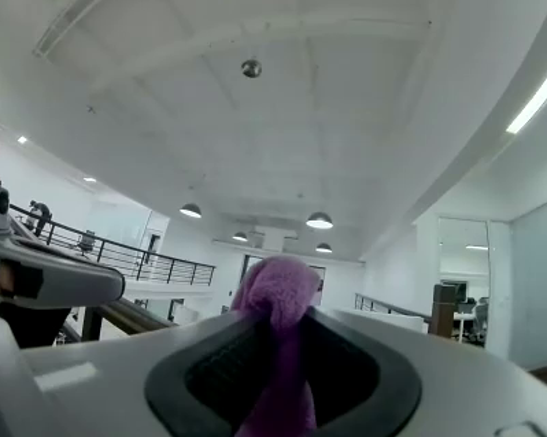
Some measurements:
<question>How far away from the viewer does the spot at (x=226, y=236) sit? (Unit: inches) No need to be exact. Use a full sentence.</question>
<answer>The distance from the camera to the spot at (x=226, y=236) is 314 in.</answer>
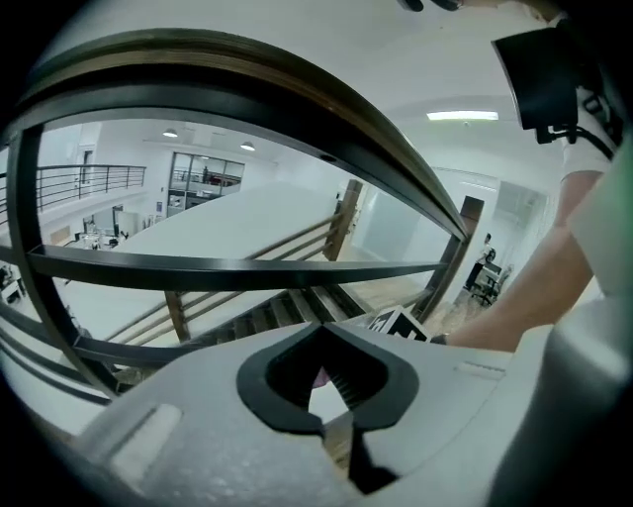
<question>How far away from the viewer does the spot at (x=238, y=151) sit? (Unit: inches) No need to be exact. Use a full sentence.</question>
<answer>The distance from the camera to the spot at (x=238, y=151) is 189 in.</answer>
